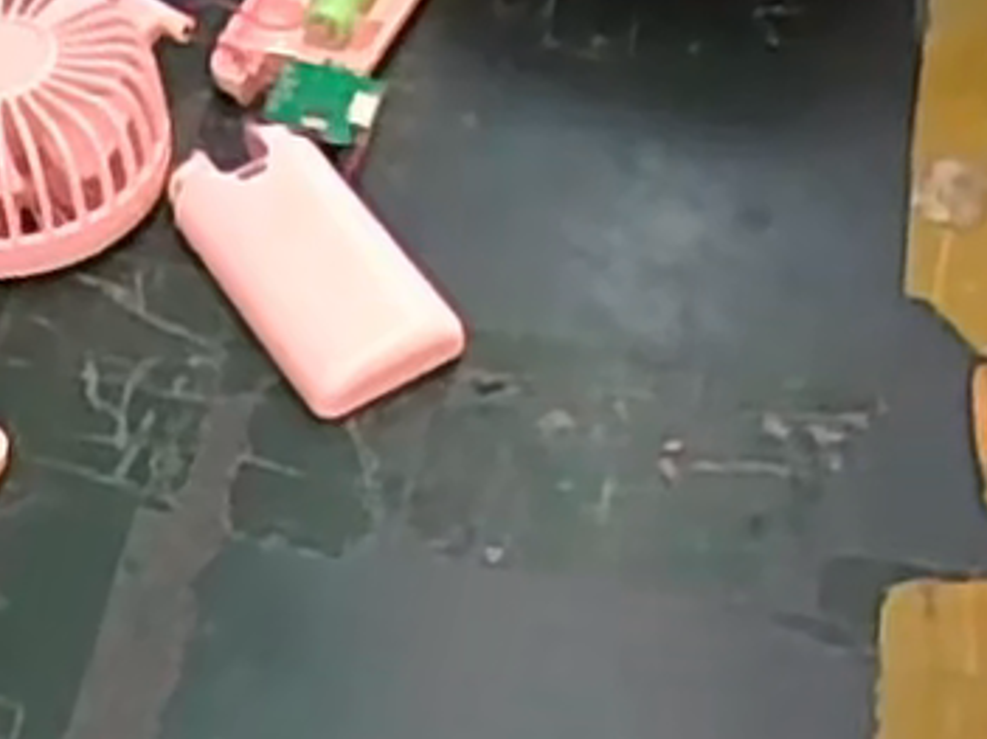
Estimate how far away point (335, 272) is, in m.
0.508
